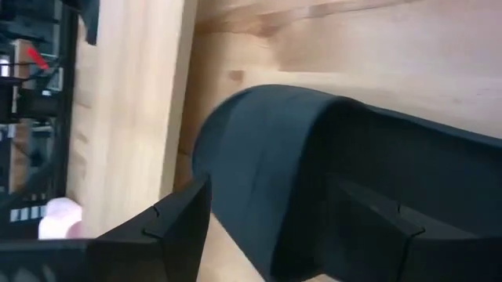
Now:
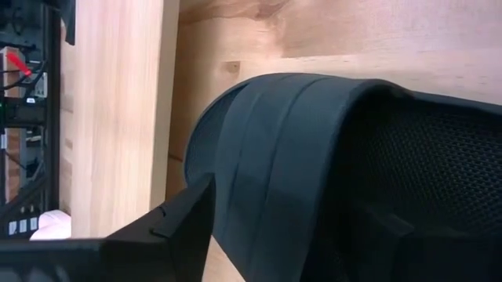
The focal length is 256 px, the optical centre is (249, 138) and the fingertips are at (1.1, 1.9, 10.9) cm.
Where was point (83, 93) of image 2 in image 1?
[102, 90]
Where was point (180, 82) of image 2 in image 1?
[191, 85]
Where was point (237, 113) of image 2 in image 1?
[238, 117]
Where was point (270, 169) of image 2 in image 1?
[259, 165]
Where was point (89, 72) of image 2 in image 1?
[109, 71]
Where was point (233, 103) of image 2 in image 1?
[235, 107]
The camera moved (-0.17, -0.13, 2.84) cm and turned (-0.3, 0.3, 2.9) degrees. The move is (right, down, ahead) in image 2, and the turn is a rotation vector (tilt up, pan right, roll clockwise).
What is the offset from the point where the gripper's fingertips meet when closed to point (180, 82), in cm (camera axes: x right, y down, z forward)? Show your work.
In image 1: (191, 85)
Lens distortion: small
Without the rotation = (191, 85) rotated by (0.3, -0.3, -2.9) degrees = (187, 87)
Shift in x = 187 - 180 = 7 px, too small to triangulate
Depth ≈ 22.9 cm
Right of the camera = (x - centre x) · depth / focal length = (180 - 249) · 22.9 / 256 = -6.2 cm
Down from the camera = (y - centre y) · depth / focal length = (82 - 138) · 22.9 / 256 = -5.0 cm
Offset = (right, down, depth) - fingertips = (-6.2, -5.0, 22.9) - (1.1, 1.9, 10.9) = (-7.3, -6.9, 12.0) cm
If I closed now, would that point be between the fingertips? no
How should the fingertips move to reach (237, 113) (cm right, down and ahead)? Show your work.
In image 1: (238, 117)
Lens distortion: small
Without the rotation = (238, 117) rotated by (0.3, -0.3, -2.9) degrees = (236, 116)
Shift in y = 116 - 113 = 3 px, too small to triangulate
Depth ≈ 11.1 cm
Right of the camera = (x - centre x) · depth / focal length = (237 - 249) · 11.1 / 256 = -0.5 cm
Down from the camera = (y - centre y) · depth / focal length = (113 - 138) · 11.1 / 256 = -1.1 cm
Offset = (right, down, depth) - fingertips = (-0.5, -1.1, 11.1) - (1.1, 1.9, 10.9) = (-1.6, -3.0, 0.2) cm
If I closed now, would that point be between the fingertips? no
